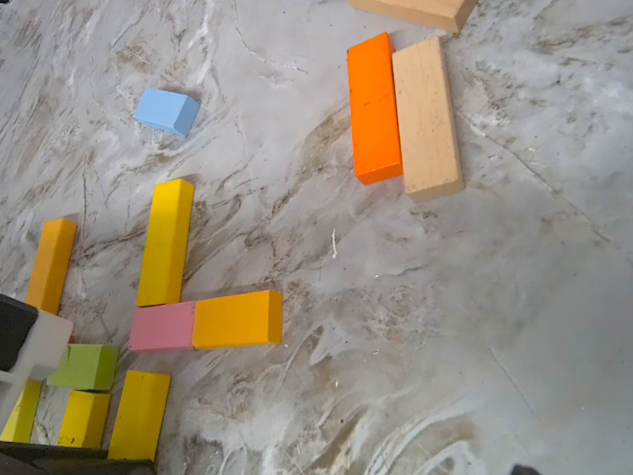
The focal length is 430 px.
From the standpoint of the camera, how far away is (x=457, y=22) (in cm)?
25.8

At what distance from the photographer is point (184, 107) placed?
36.1 cm

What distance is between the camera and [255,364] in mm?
270

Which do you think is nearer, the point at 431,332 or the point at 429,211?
the point at 431,332

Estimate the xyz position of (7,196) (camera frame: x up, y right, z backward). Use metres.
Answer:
(0.043, -0.347, -0.503)

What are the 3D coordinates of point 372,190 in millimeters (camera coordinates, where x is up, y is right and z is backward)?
(26, 35, -264)

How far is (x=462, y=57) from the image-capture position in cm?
25.8

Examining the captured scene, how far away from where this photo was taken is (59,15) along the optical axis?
0.570m

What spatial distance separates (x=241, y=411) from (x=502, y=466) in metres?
0.150

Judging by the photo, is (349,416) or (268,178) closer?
(349,416)

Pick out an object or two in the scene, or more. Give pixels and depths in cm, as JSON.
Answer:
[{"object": "orange block", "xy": [372, 109], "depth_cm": 26.3}, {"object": "tan block", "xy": [428, 118], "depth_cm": 24.1}]

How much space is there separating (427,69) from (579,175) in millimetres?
100

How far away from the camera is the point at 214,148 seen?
1.139 ft

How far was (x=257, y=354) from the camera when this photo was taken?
10.68 inches

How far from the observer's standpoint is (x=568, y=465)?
177 mm

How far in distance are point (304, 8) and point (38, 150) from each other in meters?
0.343

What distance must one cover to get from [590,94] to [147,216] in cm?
32.0
